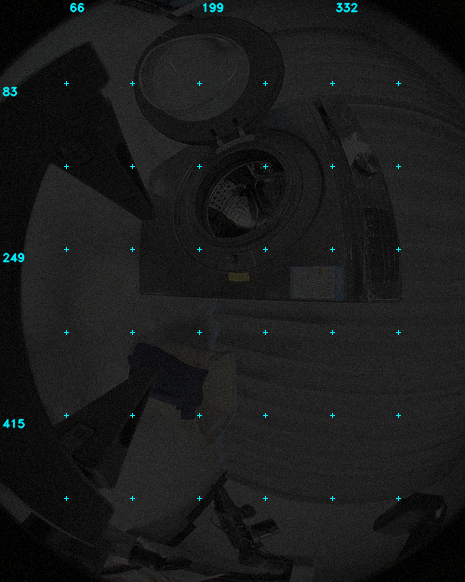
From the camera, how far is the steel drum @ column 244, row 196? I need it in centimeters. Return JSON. {"value_cm": 70.1}
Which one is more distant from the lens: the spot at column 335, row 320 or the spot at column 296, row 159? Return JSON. {"value": "spot at column 335, row 320"}
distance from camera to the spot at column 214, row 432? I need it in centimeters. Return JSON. {"value_cm": 54.9}
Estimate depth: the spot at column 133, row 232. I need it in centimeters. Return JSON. {"value_cm": 58.2}
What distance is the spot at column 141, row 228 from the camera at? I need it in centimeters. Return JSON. {"value_cm": 60.1}
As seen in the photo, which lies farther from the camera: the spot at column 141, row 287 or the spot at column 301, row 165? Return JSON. {"value": "spot at column 141, row 287"}
